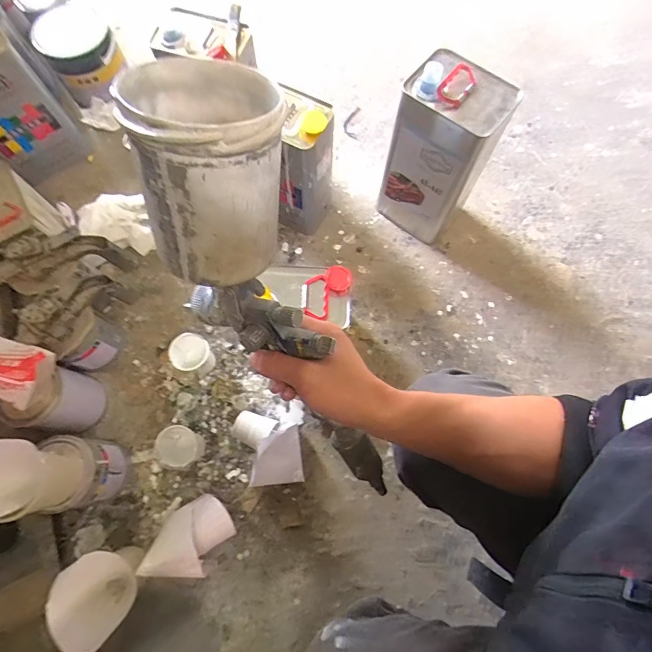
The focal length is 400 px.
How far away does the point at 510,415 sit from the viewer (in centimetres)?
34.7

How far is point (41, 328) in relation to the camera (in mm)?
633

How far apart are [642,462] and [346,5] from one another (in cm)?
98.6

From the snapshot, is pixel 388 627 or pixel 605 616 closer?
pixel 605 616

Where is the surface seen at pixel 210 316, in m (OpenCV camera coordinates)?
(-0.102, -0.008, 0.352)

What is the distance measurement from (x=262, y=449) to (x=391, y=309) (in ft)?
1.22

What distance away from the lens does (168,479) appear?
0.72 metres

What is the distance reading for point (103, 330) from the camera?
712 mm

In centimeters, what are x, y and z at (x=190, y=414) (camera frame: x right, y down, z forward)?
(-25.3, 16.6, 74.9)

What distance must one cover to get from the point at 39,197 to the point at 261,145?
2.616ft

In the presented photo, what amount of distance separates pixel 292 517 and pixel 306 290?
39.7 centimetres

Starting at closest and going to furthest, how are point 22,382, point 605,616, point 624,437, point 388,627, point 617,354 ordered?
1. point 605,616
2. point 624,437
3. point 388,627
4. point 22,382
5. point 617,354

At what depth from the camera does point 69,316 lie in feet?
2.15

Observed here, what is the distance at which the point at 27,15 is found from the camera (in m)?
0.93

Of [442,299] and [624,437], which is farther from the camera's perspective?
[442,299]

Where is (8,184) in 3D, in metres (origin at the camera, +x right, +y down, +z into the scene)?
(-0.577, -0.257, 0.728)

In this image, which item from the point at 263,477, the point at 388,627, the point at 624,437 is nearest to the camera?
the point at 624,437

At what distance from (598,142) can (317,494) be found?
1036mm

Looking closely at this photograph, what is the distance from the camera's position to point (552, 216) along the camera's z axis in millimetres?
899

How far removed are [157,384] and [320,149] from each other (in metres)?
0.53

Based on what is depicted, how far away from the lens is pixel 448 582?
0.67 meters

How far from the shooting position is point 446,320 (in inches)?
32.42

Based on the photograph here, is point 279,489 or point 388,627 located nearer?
point 388,627
